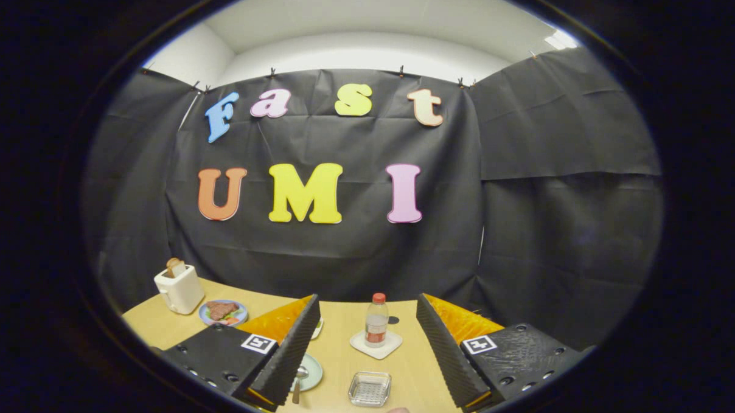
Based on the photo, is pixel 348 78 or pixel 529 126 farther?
pixel 348 78

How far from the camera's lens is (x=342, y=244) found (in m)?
0.833

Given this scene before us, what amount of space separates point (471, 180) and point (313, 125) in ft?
2.662

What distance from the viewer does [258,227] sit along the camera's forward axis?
791 mm

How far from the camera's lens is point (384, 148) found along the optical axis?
84.8 centimetres

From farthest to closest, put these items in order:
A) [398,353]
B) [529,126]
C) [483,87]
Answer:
[483,87] → [529,126] → [398,353]

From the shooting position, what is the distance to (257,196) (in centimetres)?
79.3

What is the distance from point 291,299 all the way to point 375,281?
40.0 cm

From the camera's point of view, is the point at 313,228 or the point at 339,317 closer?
the point at 339,317

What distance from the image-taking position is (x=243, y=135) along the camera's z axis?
78.0cm

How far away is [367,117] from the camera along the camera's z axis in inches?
32.99

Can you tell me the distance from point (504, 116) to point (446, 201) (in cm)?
58.8

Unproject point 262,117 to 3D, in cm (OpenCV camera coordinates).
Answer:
(-53.9, -52.2, 79.0)

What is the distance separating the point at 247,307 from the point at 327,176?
2.368 feet

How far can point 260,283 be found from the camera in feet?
2.568

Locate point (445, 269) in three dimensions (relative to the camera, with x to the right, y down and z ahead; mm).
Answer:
(379, 354, 865)

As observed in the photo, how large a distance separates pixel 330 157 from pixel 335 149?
50 millimetres

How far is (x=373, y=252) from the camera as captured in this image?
2.775 feet

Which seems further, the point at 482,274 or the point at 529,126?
the point at 482,274

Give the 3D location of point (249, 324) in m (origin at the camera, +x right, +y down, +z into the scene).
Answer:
(-0.069, 0.077, 0.076)

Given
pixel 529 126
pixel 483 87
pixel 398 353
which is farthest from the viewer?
pixel 483 87

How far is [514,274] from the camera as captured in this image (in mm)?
618

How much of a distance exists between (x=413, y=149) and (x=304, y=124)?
53.0cm
